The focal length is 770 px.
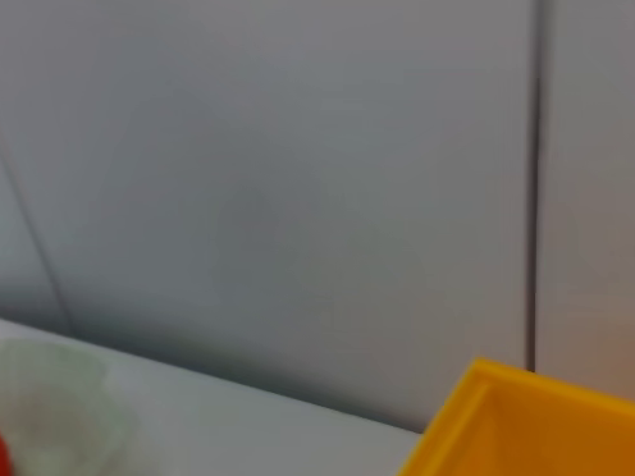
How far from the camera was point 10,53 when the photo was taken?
19.63 inches

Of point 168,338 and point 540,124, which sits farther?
point 168,338

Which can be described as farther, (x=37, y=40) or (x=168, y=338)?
(x=168, y=338)

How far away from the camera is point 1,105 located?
1.738 feet

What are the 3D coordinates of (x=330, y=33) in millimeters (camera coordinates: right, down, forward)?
(7, -99, 381)

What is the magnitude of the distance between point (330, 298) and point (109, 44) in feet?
0.65

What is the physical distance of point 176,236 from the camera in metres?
0.51

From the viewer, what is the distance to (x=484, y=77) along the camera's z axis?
1.163 feet

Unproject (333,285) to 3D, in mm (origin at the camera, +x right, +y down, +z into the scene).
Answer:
(10, 29, 470)

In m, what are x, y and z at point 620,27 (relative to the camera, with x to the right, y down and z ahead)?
(0.122, -0.085, 0.317)

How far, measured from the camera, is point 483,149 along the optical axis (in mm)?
374

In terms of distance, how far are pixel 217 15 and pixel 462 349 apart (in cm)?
23.0

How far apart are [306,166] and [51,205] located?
226 millimetres

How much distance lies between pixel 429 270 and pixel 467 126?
92 mm

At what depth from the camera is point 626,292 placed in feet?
1.24

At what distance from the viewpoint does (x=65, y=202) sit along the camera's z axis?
0.55 metres

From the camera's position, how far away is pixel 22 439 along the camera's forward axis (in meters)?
0.50

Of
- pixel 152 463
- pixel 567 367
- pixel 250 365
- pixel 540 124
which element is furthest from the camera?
pixel 250 365

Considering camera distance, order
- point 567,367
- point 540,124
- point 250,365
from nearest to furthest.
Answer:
1. point 540,124
2. point 567,367
3. point 250,365

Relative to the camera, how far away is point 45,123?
51.8cm

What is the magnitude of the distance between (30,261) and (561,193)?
420 mm

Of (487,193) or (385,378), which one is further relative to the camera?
(385,378)

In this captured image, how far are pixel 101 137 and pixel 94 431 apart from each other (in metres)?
0.19
